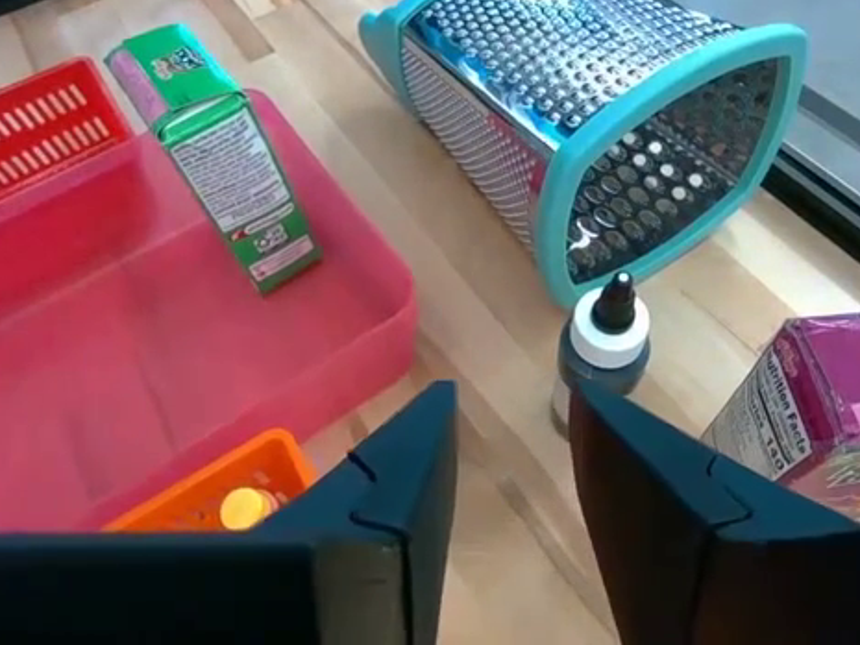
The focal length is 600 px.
Operator: Would the gripper have to move left or right to meet the perforated shiny metal grater located at <592, 117>?
(A) left
(B) right
Robot: B
Operator: How far must the end effector move forward until its tips are level with the perforated shiny metal grater located at <592, 117>?
(A) 534 mm
(B) 153 mm
(C) 286 mm
(D) 997 mm
Robot: B
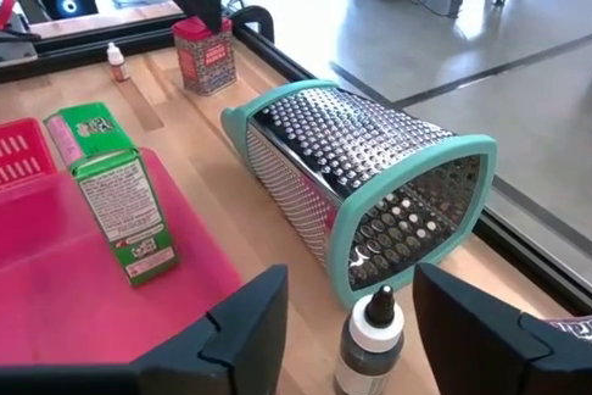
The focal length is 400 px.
Operator: Would the gripper have to move left or right to meet the small bottle located at <368, 354>?
(A) right
(B) left
Robot: A
Operator: How far must the end effector move forward until its tips are level with the small bottle located at <368, 354>?
(A) 74 mm
(B) 50 mm
(C) 110 mm
Robot: A
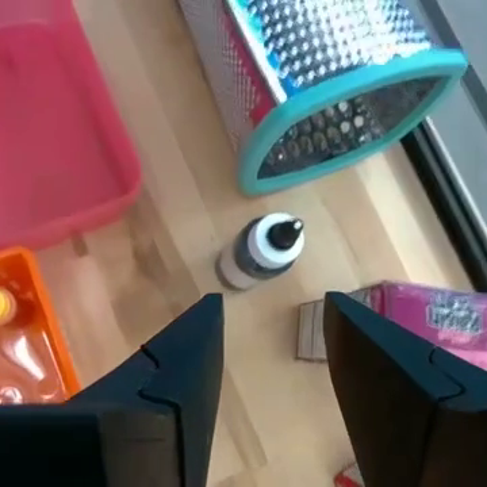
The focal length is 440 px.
Operator: Would the gripper have to move left or right to meet the pink box located at <445, 325>?
(A) left
(B) right
Robot: B
Operator: How far must the end effector move forward until its tips are level with the pink box located at <445, 325>?
(A) 167 mm
(B) 23 mm
(C) 45 mm
(D) 86 mm
Robot: D
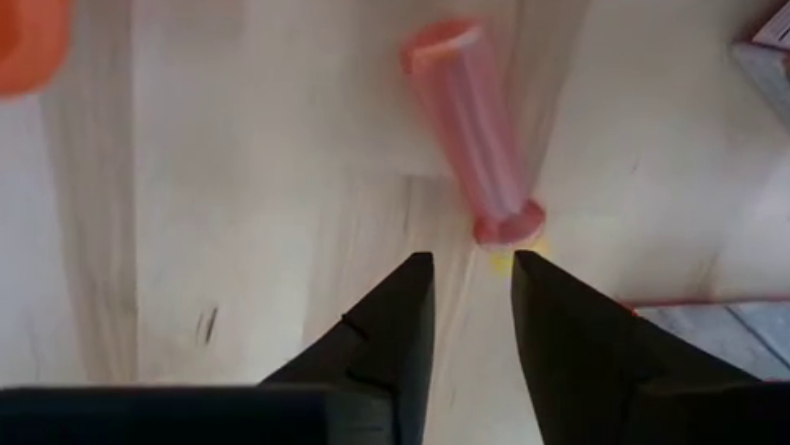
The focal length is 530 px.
Operator: How far must the end effector move forward until its tips are level with the small pink tube?
(A) 52 mm
(B) 19 mm
(C) 31 mm
Robot: C
